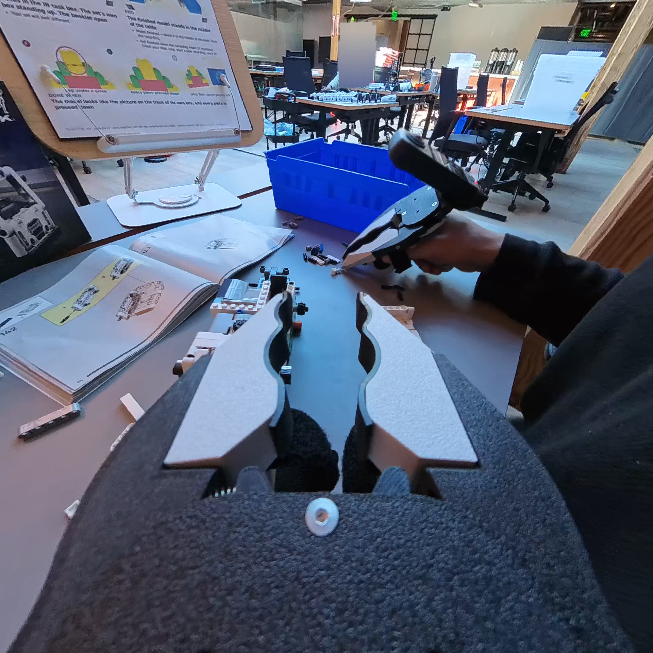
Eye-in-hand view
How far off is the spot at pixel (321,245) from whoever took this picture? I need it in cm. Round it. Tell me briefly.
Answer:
In this image, the depth of the spot at pixel (321,245) is roughly 46 cm.
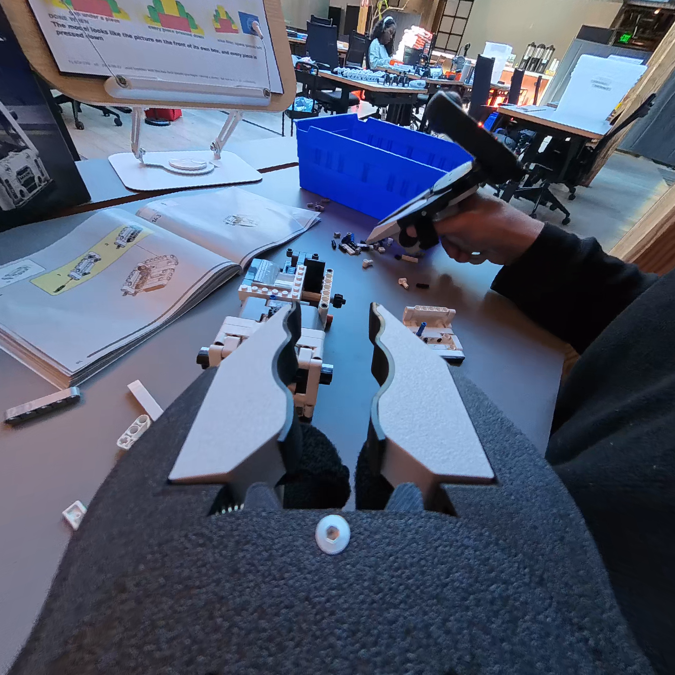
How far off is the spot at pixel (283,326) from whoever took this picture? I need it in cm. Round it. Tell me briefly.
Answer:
In this image, the depth of the spot at pixel (283,326) is roughly 12 cm.
